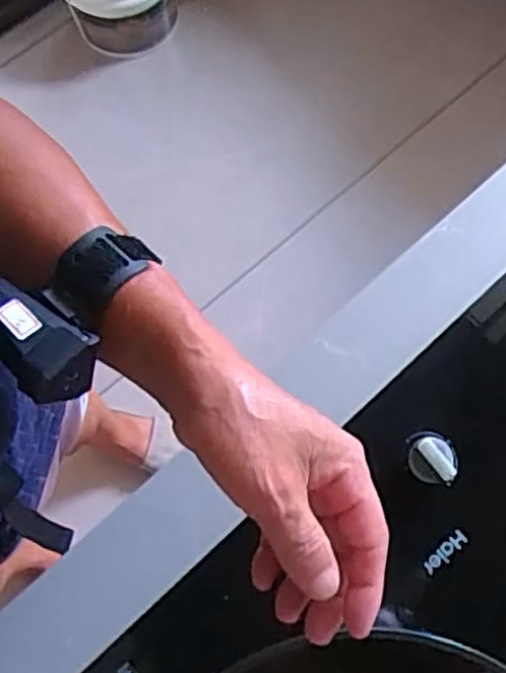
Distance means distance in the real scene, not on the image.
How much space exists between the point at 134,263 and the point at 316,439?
0.132 meters

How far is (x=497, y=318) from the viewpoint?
0.687 meters

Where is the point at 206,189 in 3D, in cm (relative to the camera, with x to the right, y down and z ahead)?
(-11.1, -35.2, 168.1)

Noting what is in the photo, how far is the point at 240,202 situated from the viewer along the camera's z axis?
1634 mm

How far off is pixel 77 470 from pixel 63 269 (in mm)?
999

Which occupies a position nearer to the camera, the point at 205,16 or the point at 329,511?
the point at 329,511

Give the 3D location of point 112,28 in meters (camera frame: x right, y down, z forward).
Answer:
(-0.336, -0.733, 1.658)

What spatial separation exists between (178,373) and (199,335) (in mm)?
22

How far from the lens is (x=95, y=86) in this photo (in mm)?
1732

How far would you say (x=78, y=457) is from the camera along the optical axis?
132.1cm

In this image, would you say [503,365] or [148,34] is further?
[148,34]

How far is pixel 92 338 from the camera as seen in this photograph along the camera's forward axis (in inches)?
14.13

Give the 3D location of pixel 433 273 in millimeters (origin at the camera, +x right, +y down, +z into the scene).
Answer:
(177, -62, 686)

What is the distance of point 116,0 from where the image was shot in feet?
4.881

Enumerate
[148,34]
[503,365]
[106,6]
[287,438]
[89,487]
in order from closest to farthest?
[287,438] → [503,365] → [89,487] → [106,6] → [148,34]

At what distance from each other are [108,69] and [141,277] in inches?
60.84

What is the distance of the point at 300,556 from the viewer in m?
0.340

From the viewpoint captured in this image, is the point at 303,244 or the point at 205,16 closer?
the point at 303,244

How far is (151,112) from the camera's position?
1.730 metres

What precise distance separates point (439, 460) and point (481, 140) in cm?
110.2

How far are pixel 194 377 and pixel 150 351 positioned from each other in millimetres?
31

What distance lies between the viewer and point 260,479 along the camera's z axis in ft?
1.092

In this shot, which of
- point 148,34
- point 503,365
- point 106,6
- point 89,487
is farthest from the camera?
point 148,34
